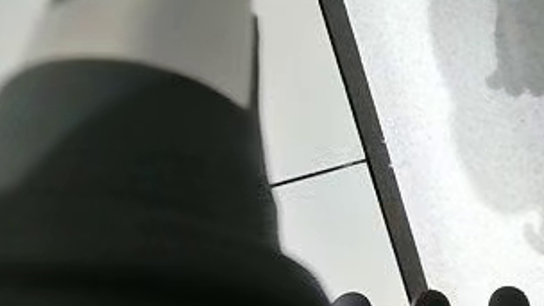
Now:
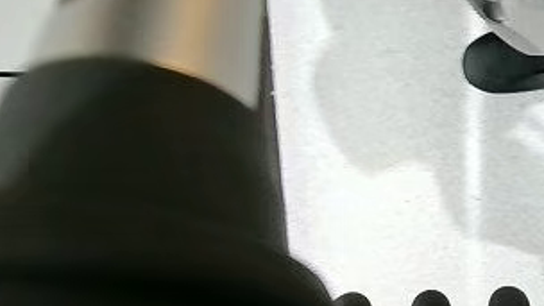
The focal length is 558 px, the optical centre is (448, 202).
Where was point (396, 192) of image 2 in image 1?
[534, 230]
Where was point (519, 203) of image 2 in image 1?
out of view
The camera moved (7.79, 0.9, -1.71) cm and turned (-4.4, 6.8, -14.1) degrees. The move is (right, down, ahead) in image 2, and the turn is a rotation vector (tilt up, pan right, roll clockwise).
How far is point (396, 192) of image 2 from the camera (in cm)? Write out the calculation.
Same point in image 1: (534, 230)
Lens distortion: small
Corrected for the turn = (534, 230) rotated by (4.4, -6.8, 14.1) degrees = (464, 199)
Parallax in x = 464 - 396 = 68 px
Pixels from centre = 464 - 448 = 16 px
Depth = (focal length * move right - pixels from centre * move ahead) / parallax = (558 * 7.79 - 16 * (-1.71)) / 68 = (4346.82 - (-27.36)) / 68 = 4374.18 / 68 = 64.3 cm
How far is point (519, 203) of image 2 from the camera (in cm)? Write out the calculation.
Same point in image 1: out of view, so can't triangulate
Depth by eye: about 61.4 cm
